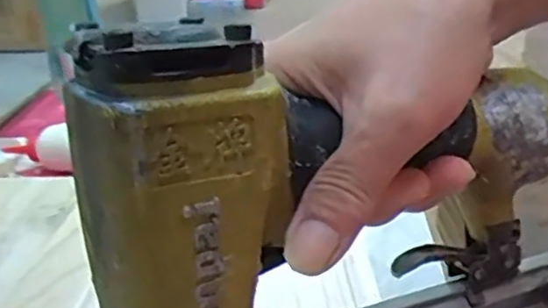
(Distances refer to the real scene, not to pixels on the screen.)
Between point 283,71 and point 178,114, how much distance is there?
0.059 m

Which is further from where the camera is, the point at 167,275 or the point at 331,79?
the point at 331,79

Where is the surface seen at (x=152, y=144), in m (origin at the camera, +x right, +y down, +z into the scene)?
(-0.033, -0.003, 0.173)

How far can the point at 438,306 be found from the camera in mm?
281

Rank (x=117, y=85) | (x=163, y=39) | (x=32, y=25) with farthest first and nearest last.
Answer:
(x=163, y=39) → (x=32, y=25) → (x=117, y=85)

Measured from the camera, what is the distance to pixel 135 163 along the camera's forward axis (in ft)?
0.565

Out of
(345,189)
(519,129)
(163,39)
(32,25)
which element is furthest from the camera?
(163,39)

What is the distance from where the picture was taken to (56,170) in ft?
2.371

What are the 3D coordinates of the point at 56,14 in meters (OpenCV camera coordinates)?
(-0.312, -0.200, 0.909)

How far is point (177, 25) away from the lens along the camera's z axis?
1.471m

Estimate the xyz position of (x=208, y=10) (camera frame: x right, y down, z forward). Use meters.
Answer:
(-0.154, -0.338, 1.503)

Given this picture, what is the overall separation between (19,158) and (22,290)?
12.25 inches

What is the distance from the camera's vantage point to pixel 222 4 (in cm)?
152.2

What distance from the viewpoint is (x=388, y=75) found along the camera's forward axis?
0.208m

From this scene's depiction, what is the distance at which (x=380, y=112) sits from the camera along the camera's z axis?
0.671 feet

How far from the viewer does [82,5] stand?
2.957 ft

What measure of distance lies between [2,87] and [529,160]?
0.919m

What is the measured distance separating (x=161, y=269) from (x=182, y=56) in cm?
6.1

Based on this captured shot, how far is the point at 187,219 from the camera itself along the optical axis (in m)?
0.183

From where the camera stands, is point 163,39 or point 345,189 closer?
point 345,189

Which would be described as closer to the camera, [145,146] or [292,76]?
[145,146]

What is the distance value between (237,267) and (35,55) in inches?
42.35

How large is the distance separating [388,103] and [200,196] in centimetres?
6.7
